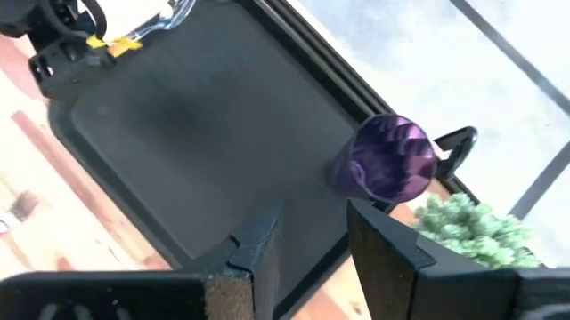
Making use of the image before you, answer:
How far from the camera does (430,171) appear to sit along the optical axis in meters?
0.29

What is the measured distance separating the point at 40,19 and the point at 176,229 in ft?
0.90

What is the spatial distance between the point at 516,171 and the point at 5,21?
1.77 metres

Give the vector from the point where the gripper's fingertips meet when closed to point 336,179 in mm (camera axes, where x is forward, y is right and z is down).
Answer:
(271, 49, 6)

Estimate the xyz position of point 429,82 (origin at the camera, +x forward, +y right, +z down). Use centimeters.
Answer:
(144.6, 69.7, -39.4)

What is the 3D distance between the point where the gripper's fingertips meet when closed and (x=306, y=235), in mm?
324

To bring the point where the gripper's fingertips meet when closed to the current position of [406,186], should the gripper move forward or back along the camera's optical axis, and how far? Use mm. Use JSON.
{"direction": "forward", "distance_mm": 199}

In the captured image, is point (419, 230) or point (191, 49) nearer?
point (419, 230)

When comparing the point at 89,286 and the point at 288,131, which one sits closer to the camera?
the point at 89,286

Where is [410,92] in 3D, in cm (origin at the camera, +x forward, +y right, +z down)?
(142.1, 58.7, -33.8)

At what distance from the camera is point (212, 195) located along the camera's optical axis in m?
0.41

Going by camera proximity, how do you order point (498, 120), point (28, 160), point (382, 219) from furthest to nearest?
point (498, 120) > point (28, 160) > point (382, 219)

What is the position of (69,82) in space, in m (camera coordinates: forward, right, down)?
(0.236, -0.183, -0.065)

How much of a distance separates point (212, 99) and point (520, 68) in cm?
177.0

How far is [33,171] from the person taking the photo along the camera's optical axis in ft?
1.30

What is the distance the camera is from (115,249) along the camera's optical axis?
390mm

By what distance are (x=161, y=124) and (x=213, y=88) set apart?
9.5 centimetres

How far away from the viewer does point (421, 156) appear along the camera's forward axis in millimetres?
302

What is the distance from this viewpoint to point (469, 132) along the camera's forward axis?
1.439 feet

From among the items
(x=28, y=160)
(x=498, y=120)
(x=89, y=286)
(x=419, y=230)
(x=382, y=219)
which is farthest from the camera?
(x=498, y=120)

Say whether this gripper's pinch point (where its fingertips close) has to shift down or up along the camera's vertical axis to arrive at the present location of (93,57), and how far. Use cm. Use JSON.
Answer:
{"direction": "up", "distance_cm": 10.4}

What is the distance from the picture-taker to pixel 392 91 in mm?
1412

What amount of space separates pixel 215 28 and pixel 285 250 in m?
0.37

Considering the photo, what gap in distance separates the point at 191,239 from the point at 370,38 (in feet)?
4.59

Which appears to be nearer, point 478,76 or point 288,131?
point 288,131

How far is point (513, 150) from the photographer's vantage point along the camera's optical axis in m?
1.42

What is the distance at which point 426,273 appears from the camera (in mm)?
58
